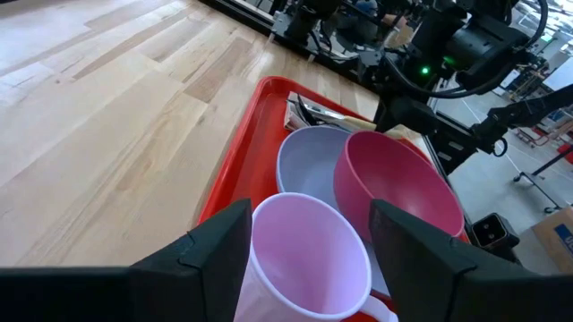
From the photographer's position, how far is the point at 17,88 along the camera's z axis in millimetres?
283

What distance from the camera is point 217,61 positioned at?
1.655 ft

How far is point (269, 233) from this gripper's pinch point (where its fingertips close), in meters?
0.117

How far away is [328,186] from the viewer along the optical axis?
386mm

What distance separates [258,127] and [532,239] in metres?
3.088

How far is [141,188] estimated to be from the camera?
268mm

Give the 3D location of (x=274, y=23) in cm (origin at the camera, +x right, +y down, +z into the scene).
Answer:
(-3.5, -34.9, 72.0)

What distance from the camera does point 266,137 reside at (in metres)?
0.408

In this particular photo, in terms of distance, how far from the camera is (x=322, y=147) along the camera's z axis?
1.372 ft

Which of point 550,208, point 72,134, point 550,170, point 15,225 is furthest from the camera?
point 550,170

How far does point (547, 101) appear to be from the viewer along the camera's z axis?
685 millimetres

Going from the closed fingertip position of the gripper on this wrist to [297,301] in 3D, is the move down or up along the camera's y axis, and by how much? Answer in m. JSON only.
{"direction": "down", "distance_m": 0.091}

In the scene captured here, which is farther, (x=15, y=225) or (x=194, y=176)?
(x=194, y=176)

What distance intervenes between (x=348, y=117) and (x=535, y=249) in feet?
9.201

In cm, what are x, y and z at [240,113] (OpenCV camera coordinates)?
(-7.0, -7.4, 42.5)

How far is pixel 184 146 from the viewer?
0.330 meters

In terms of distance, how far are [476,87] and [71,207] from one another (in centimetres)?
44.4

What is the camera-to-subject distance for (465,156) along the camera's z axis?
846 millimetres

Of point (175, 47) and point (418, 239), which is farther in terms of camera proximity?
point (175, 47)

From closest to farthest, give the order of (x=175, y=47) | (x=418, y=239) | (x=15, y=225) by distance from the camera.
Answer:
(x=418, y=239)
(x=15, y=225)
(x=175, y=47)

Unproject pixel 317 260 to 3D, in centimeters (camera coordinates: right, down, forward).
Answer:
(2.3, 7.7, 23.0)

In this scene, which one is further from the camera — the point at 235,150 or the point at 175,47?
the point at 175,47

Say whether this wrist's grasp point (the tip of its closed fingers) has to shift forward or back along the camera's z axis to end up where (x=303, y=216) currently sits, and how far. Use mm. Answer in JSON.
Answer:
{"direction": "forward", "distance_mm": 112}

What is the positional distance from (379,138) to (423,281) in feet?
1.009

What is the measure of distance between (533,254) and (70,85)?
121.21 inches

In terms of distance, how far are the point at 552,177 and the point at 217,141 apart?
184.18 inches

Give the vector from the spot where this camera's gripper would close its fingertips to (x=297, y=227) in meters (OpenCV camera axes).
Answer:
(-0.003, 0.031, 0.116)
